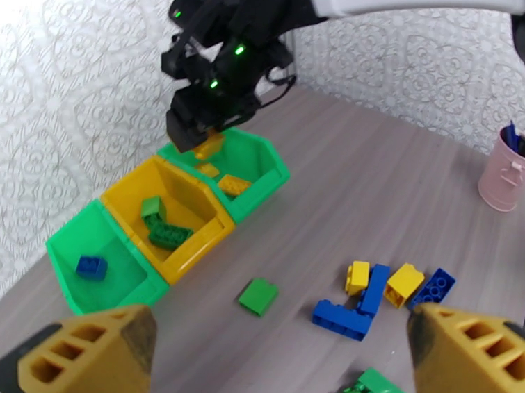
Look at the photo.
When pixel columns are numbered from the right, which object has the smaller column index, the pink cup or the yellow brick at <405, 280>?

The pink cup

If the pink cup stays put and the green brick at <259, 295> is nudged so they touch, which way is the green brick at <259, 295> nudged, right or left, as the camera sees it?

Right

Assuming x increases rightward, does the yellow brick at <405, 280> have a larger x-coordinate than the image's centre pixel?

Yes

